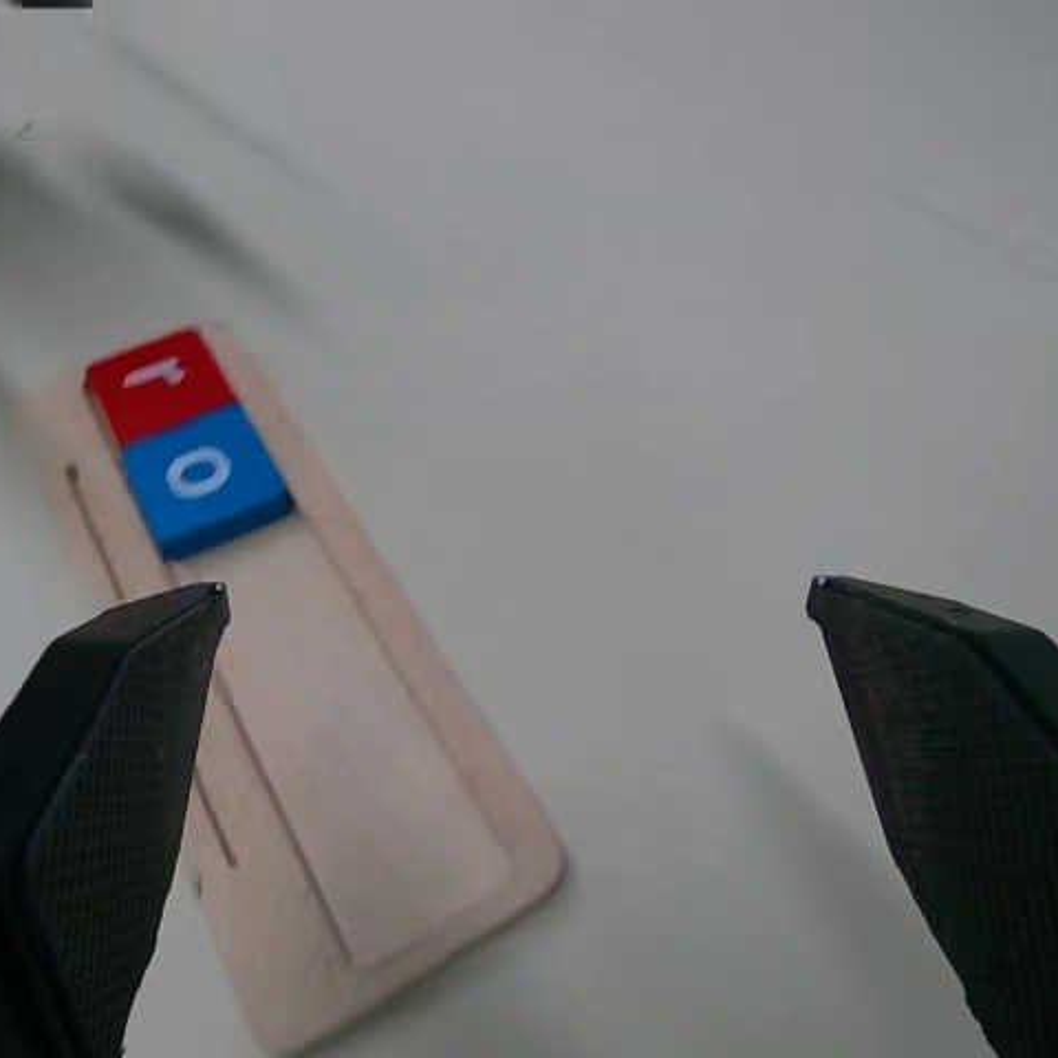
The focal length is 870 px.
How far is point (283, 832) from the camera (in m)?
0.157
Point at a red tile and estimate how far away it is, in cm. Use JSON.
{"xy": [153, 386], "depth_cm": 21.7}
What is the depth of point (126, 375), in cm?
21.9
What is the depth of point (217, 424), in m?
0.209
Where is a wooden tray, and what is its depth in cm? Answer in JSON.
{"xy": [369, 832], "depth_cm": 15.8}
